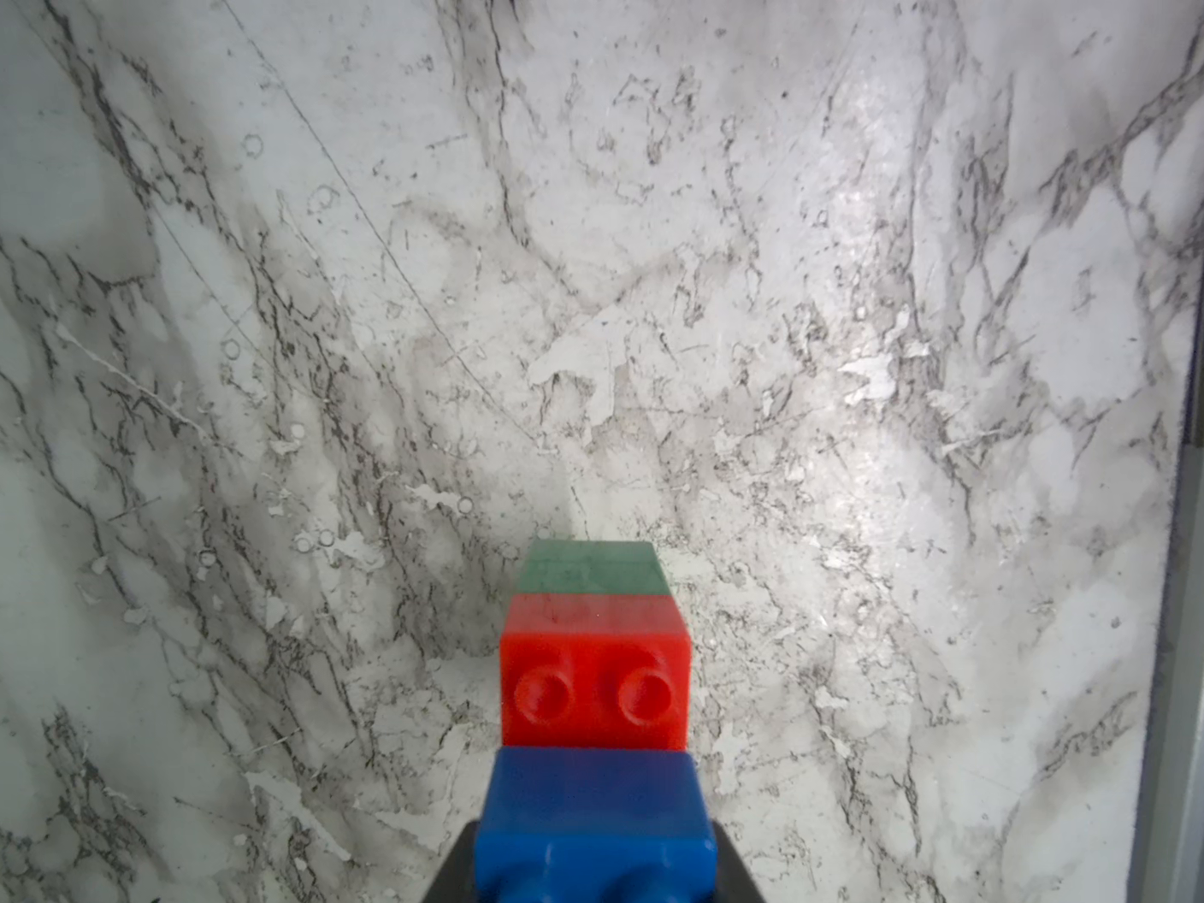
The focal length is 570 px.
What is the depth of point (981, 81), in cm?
15.9
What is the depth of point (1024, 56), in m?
0.158
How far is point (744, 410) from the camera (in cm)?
17.6
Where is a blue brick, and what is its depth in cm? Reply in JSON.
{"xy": [595, 849], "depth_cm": 7.0}
